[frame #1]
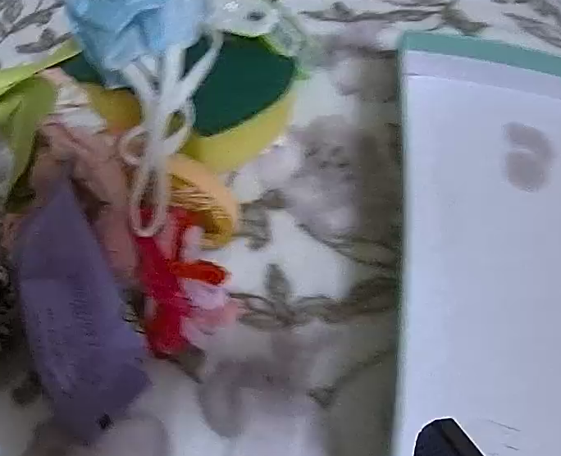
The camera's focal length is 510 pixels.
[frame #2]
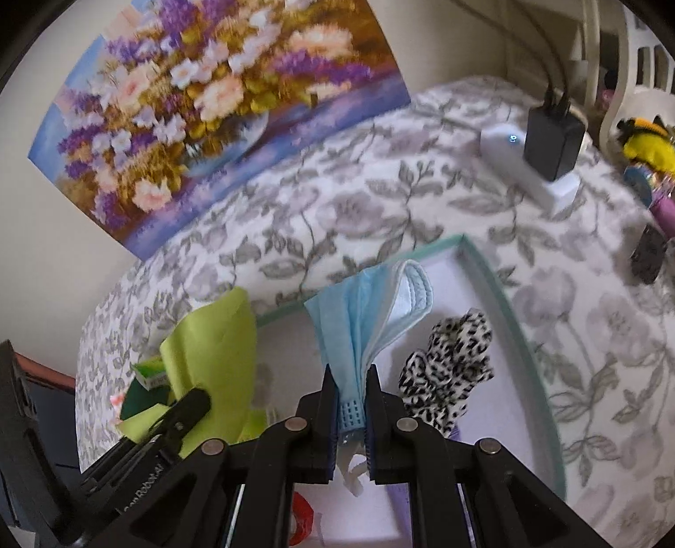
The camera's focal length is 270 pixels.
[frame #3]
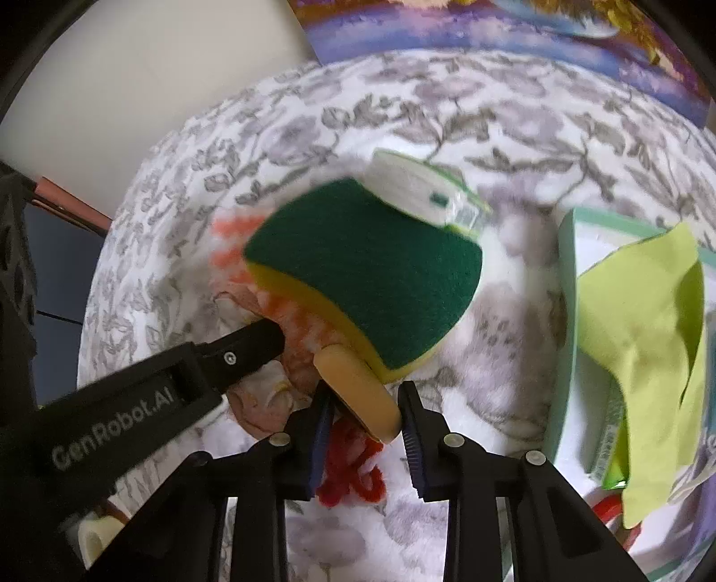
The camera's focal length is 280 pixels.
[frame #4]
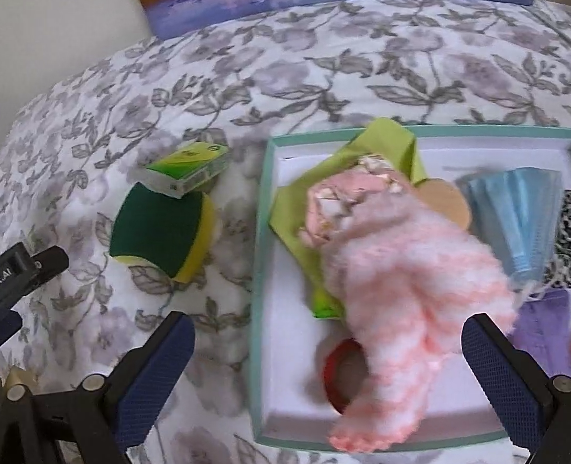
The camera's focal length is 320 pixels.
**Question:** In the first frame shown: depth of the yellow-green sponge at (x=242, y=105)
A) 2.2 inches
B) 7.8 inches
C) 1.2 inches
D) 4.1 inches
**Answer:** B) 7.8 inches

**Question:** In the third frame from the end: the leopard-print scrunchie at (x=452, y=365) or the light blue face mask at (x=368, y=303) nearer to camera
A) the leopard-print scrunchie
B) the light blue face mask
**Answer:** B) the light blue face mask

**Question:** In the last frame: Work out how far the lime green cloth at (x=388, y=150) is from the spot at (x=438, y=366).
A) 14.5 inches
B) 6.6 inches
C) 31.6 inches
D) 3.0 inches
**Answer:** B) 6.6 inches

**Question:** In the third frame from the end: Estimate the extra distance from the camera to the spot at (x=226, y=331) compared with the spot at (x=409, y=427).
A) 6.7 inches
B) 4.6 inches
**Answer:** B) 4.6 inches

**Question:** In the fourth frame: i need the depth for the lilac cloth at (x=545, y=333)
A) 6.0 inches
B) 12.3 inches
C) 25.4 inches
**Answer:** A) 6.0 inches

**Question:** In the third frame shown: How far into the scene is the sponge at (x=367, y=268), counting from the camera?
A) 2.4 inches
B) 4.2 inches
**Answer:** B) 4.2 inches

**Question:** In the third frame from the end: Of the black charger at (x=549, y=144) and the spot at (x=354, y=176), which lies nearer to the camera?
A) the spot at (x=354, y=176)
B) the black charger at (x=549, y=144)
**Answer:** B) the black charger at (x=549, y=144)

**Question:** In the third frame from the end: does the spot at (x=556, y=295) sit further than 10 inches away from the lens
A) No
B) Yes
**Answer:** A) No

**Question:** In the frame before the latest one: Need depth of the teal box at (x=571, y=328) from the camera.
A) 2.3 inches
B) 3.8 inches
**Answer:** B) 3.8 inches

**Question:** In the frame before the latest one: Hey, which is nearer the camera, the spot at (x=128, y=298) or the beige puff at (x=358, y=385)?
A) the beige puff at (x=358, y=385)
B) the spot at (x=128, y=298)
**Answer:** A) the beige puff at (x=358, y=385)

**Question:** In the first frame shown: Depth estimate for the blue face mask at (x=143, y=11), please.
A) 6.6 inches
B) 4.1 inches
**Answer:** A) 6.6 inches

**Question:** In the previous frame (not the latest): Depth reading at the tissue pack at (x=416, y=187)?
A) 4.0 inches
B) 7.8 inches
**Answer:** A) 4.0 inches

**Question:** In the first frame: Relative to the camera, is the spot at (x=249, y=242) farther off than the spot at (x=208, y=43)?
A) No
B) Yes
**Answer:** B) Yes

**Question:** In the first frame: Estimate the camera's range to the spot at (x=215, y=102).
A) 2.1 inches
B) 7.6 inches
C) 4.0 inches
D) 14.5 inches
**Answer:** B) 7.6 inches

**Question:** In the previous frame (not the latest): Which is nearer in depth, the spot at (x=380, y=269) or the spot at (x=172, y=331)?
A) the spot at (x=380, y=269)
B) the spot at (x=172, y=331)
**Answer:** A) the spot at (x=380, y=269)

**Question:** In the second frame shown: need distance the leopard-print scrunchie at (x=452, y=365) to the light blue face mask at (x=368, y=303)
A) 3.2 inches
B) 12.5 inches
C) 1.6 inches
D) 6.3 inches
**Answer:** A) 3.2 inches

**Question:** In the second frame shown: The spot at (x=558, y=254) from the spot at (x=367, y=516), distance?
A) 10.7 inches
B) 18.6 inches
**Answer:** A) 10.7 inches

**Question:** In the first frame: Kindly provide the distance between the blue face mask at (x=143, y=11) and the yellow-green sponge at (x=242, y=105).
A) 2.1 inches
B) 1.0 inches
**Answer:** A) 2.1 inches

